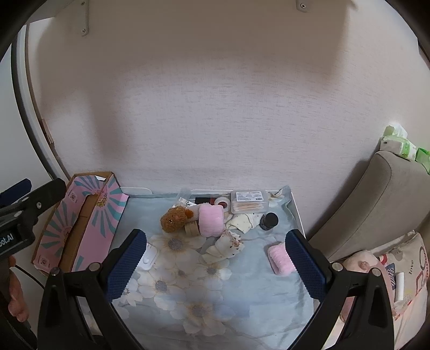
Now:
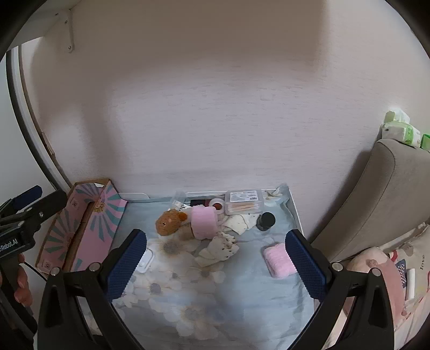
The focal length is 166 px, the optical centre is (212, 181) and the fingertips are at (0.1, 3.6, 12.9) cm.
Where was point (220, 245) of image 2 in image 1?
[228, 243]
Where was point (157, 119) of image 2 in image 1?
[171, 115]
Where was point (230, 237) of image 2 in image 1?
[236, 235]
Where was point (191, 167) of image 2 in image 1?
[199, 165]
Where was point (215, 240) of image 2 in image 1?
[223, 238]
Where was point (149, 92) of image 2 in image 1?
[166, 86]
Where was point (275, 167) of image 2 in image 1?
[281, 170]
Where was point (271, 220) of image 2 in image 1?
[275, 220]
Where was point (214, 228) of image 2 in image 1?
[221, 226]
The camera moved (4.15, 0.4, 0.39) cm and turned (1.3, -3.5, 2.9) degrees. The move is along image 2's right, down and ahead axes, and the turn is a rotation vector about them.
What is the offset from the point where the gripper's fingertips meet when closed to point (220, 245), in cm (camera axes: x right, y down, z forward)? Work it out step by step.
Same point in image 1: (228, 243)
Lens distortion: small
With the camera's turn undone = (228, 243) rotated by (-1.3, 3.5, -2.9) degrees = (242, 247)
Shift in x = 242 - 220 = 22 px
Pixels from centre = 242 - 212 = 30 px
Depth = (focal length * move right - pixels from centre * move ahead) / shift = (166 * 4.15 - 30 * 0.39) / 22 = (688.9 - 11.7) / 22 = 677.2 / 22 = 30.8 cm
Right of the camera ~ 1.4 cm
Down from the camera ~ 12.7 cm
Offset = (right, down, depth) - fingertips = (1.4, 12.7, 30.8) - (0.1, 3.6, 12.9) = (1.3, 9.1, 17.9) cm
Is that point where the fingertips would close? no
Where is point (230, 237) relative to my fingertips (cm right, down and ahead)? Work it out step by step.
Same point in image 1: (236, 235)
Lens distortion: small
With the camera's turn undone = (236, 235) rotated by (-1.3, 3.5, -2.9) degrees = (250, 238)
Shift in x = 250 - 230 = 20 px
Pixels from centre = 250 - 212 = 38 px
Depth = (focal length * move right - pixels from centre * move ahead) / shift = (166 * 4.15 - 38 * 0.39) / 20 = (688.9 - 14.82) / 20 = 674.08 / 20 = 33.7 cm
Right of the camera ~ 3.7 cm
Down from the camera ~ 11.9 cm
Offset = (right, down, depth) - fingertips = (3.7, 11.9, 33.7) - (0.1, 3.6, 12.9) = (3.6, 8.3, 20.8) cm
Is that point where the fingertips would close? no
